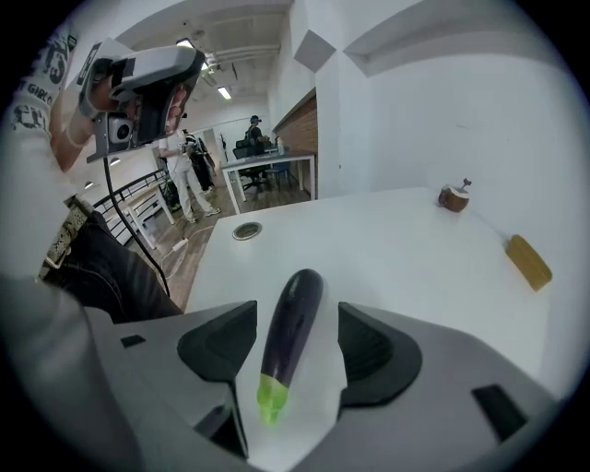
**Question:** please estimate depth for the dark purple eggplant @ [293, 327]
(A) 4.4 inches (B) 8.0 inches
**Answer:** A

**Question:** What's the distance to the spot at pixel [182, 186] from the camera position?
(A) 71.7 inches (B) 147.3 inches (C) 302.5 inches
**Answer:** A

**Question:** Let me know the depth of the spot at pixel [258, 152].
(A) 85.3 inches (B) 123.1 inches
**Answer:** B

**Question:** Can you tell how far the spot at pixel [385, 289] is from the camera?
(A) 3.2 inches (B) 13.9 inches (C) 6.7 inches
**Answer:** C

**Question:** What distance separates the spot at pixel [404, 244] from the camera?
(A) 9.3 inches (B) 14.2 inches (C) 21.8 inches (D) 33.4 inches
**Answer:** A

